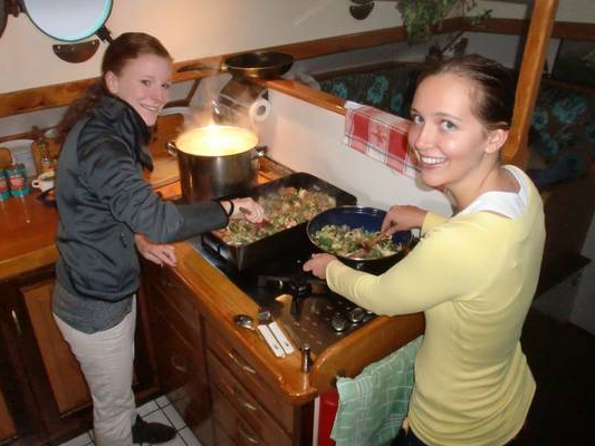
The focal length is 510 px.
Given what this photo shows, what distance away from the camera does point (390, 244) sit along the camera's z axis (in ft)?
5.59

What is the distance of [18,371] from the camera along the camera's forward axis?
6.63ft

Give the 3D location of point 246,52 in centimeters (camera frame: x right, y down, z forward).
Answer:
(-26, -85, 252)

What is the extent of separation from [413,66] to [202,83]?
158cm

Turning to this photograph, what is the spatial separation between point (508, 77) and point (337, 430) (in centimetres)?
100

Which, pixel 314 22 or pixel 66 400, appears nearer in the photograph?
pixel 66 400

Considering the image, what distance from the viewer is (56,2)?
2023 millimetres

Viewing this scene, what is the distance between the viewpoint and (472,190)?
3.74ft

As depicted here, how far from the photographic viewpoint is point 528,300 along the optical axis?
47.9 inches

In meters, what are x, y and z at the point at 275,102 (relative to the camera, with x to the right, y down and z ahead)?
(-0.11, -0.57, 2.39)

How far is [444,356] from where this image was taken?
1.26 meters

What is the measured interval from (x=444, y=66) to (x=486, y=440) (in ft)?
3.21

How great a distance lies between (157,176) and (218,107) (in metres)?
0.45

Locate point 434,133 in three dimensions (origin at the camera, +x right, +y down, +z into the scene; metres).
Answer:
(0.29, -0.19, 1.07)

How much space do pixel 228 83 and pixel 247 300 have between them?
49.5 inches

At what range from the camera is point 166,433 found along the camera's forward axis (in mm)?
2351

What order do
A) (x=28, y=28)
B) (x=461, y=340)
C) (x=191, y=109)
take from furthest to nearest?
(x=191, y=109) > (x=28, y=28) > (x=461, y=340)

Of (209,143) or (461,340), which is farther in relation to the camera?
(209,143)

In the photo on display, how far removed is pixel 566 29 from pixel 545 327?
1804 mm

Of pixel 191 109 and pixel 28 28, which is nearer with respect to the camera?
pixel 28 28

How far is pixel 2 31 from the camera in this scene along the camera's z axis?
6.42 ft

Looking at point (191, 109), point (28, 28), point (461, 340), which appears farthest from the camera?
point (191, 109)

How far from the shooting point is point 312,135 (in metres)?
2.23
